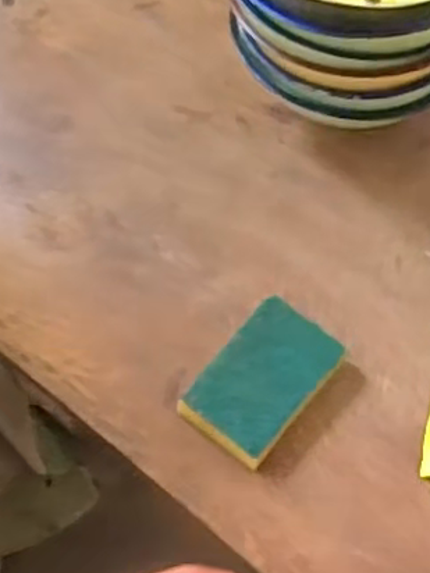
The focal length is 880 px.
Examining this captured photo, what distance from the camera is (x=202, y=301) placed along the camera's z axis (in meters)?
0.627

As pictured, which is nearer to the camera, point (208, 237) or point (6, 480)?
point (208, 237)

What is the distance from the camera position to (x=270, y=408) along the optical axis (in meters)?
0.564

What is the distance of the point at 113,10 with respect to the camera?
74.6 cm

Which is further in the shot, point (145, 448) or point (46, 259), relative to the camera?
point (46, 259)

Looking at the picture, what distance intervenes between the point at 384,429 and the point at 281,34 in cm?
26.5

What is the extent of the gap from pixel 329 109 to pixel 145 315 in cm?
18.9

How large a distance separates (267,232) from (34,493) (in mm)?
501

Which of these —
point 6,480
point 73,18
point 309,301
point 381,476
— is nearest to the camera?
point 381,476

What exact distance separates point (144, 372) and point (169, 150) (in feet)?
0.594

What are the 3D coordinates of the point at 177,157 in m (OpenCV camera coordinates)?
(-0.028, -0.096, 0.681)

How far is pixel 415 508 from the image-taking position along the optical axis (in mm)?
549

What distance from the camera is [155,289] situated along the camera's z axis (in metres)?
0.636

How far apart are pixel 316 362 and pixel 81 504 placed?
1.686 ft

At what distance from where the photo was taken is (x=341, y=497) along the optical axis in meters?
0.559

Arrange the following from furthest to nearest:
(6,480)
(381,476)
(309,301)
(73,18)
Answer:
(6,480)
(73,18)
(309,301)
(381,476)

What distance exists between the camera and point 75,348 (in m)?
0.613

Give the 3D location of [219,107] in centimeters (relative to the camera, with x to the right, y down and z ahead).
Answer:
(0.3, -13.7, 69.8)

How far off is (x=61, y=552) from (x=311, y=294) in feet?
2.172

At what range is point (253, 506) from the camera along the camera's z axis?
55.6 cm

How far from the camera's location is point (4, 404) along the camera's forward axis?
992 mm

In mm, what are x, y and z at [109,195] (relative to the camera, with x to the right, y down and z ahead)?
(-79, -67, 671)
